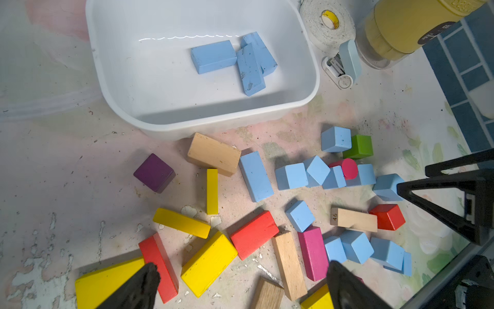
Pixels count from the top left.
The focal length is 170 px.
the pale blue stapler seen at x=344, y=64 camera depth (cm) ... 29.1
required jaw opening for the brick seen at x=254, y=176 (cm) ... 3.1
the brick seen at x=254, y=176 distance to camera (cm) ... 22.9
